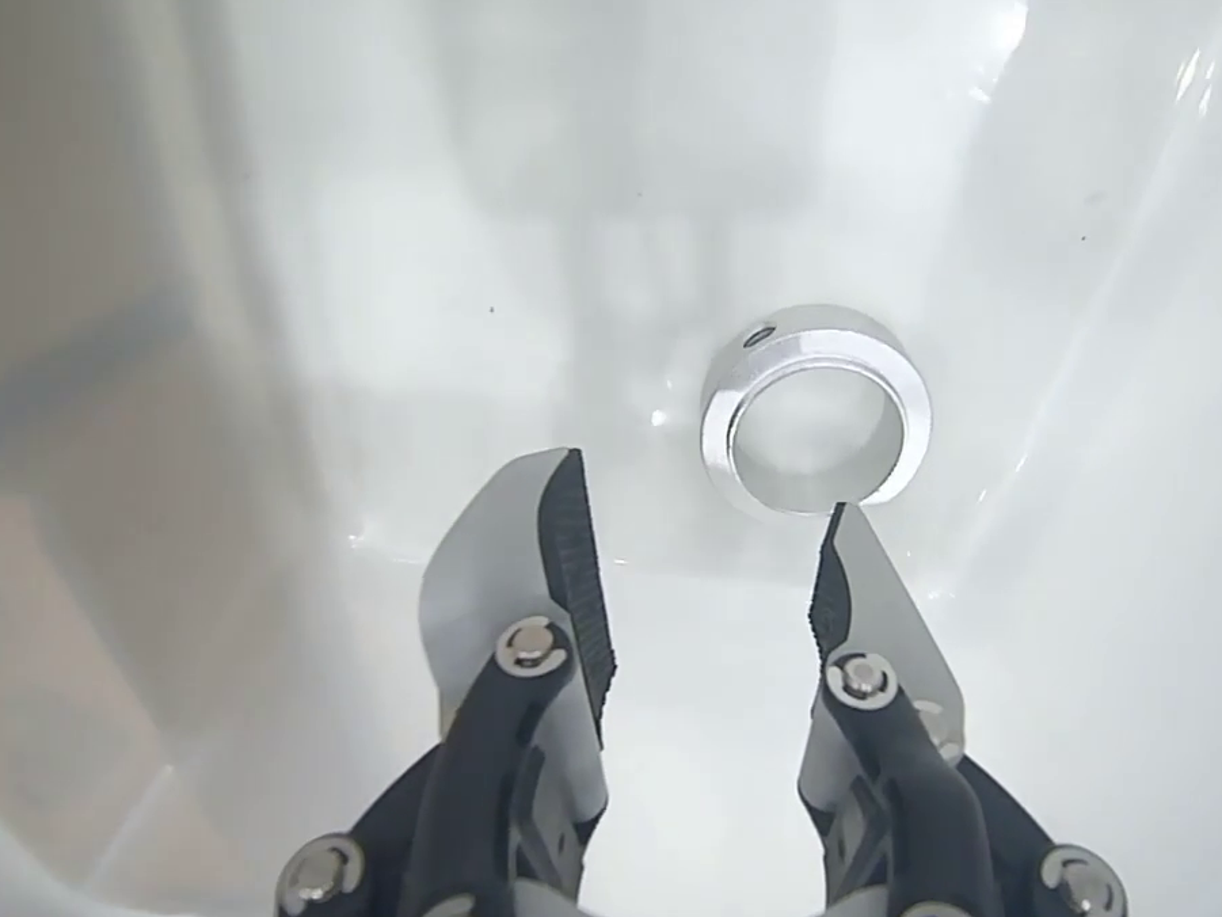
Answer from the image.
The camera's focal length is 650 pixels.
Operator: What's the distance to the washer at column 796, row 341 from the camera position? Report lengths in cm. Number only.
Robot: 12.8
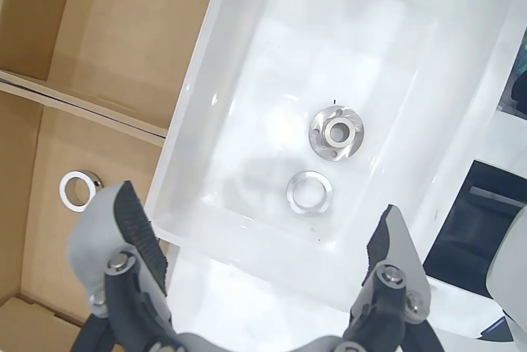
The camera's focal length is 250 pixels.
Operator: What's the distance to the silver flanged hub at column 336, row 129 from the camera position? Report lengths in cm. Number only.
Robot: 24.6
